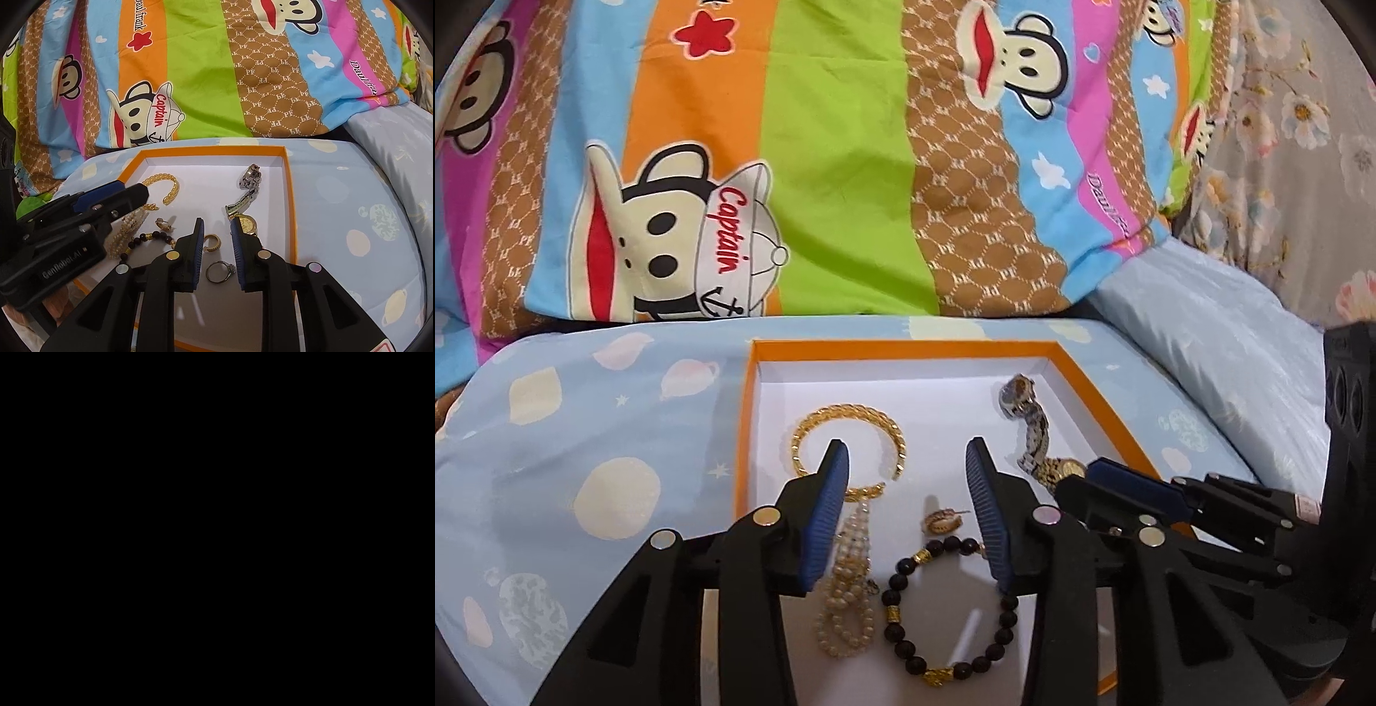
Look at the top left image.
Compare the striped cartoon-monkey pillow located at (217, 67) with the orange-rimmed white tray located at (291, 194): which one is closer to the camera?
The orange-rimmed white tray.
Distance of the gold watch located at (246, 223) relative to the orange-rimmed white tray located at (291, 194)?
4.6 cm.
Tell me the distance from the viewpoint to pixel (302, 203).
15.9 cm.
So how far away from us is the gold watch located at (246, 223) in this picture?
14.1 cm.
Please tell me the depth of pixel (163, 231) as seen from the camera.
16.4 cm.
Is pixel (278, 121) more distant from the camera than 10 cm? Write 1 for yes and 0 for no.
1
